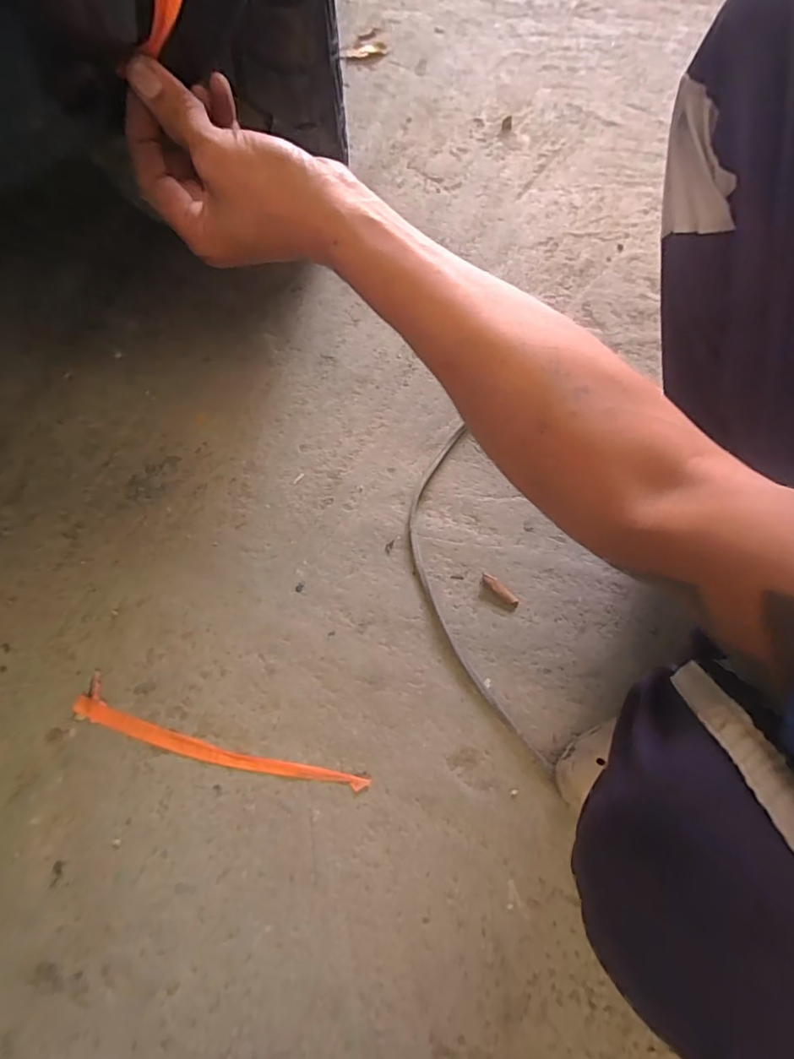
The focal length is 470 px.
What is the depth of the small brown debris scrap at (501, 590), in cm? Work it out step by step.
Edges: (481, 576), (516, 608)
Actual size: about 5.8 cm
Size in pixels = sqrt((516 - 481)^2 + (608 - 576)^2) = 47 px
Distance from the camera = focal length * actual size / size in pixels = 470 * 5.8 / 47 = 58.0 cm
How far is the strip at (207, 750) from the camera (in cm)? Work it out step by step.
Edges: (90, 684), (367, 789)
Actual size: about 32.4 cm
Size in pixels = sqrt((367 - 90)^2 + (789 - 684)^2) = 296 px
Distance from the camera = focal length * actual size / size in pixels = 470 * 32.4 / 296 = 51.4 cm
